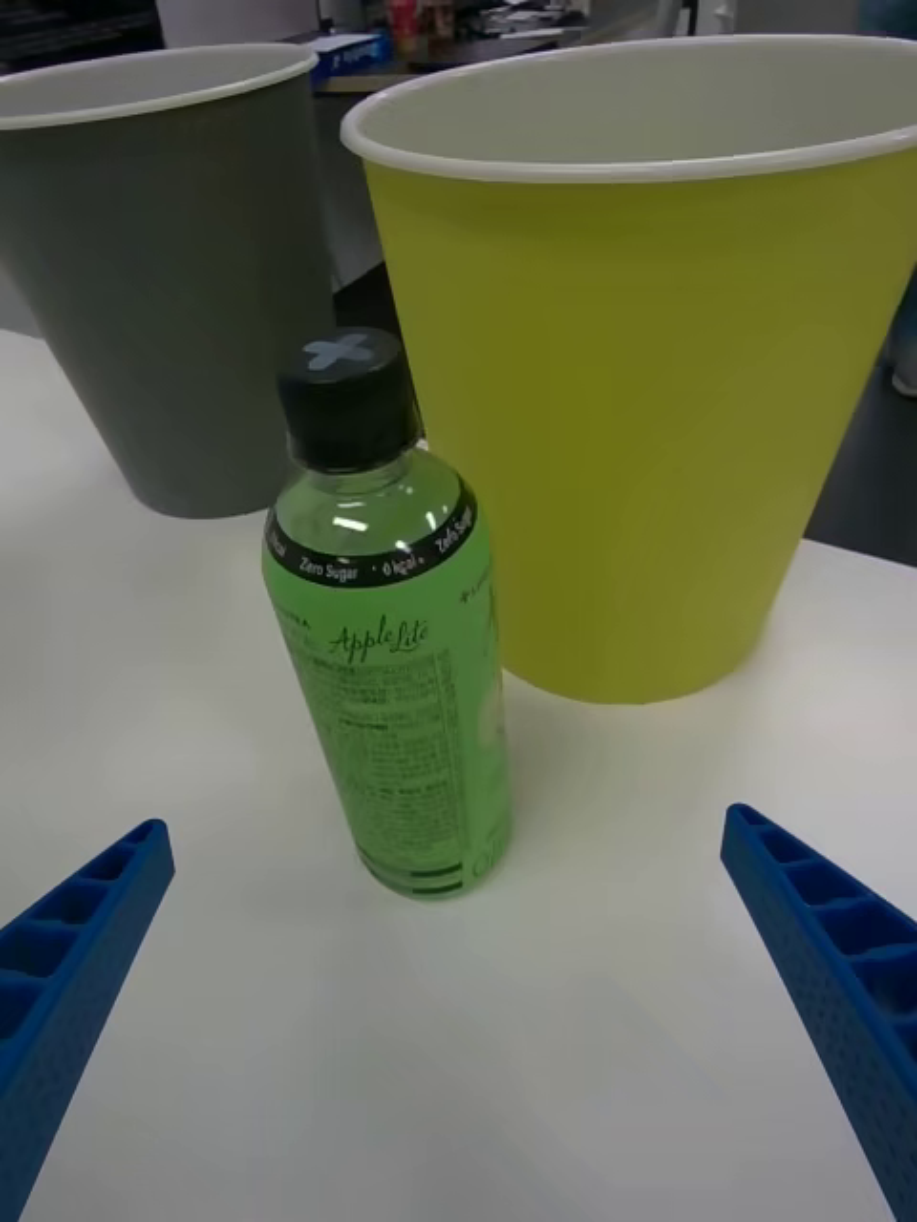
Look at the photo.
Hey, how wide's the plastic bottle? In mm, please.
Width-wise, the plastic bottle comes in at 58 millimeters.
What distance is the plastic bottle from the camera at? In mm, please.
The plastic bottle has a depth from the camera of 187 millimeters.
